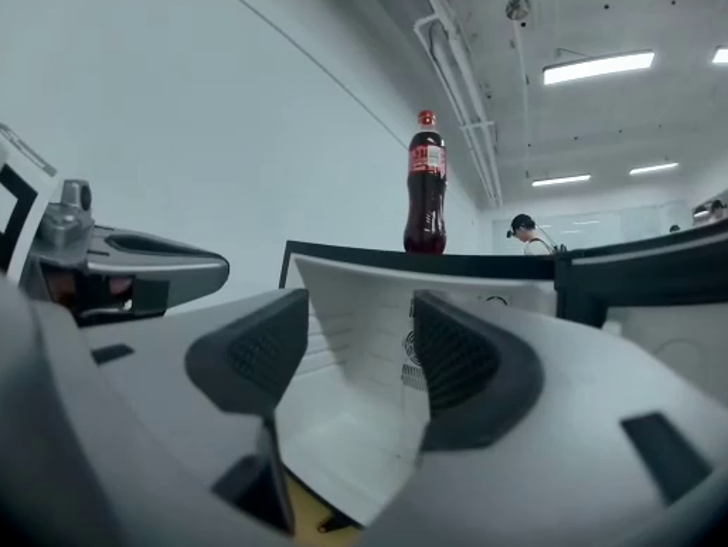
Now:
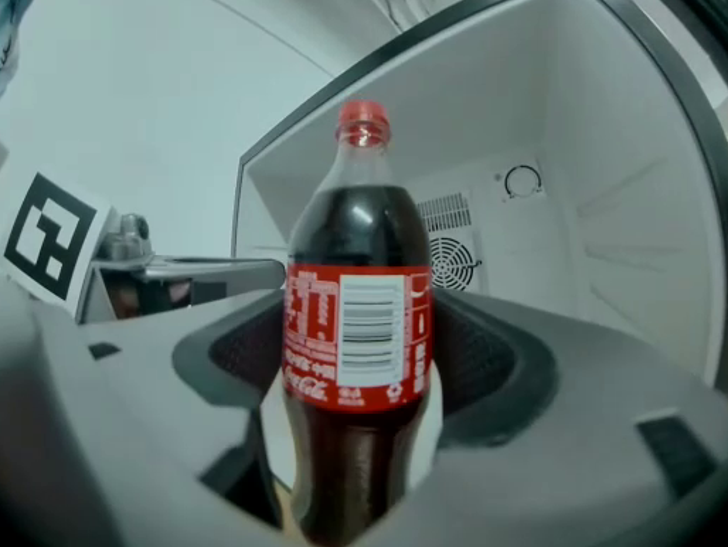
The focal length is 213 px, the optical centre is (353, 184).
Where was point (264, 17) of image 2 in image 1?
[310, 42]
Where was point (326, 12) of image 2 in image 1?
[370, 36]
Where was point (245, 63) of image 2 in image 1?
[287, 93]
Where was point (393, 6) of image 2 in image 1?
[434, 41]
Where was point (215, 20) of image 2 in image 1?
[264, 44]
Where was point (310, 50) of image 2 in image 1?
[349, 80]
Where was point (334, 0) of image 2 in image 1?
[380, 24]
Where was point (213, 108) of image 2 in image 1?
[252, 141]
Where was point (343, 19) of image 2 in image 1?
[385, 43]
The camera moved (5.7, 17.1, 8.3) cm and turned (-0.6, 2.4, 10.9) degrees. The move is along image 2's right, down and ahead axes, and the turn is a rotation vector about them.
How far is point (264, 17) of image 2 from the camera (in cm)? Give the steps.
In image 1: (310, 42)
Lens distortion: too large to triangulate
Depth ≈ 91.8 cm
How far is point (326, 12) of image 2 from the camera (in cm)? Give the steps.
In image 1: (370, 36)
Lens distortion: too large to triangulate
Depth ≈ 148.0 cm
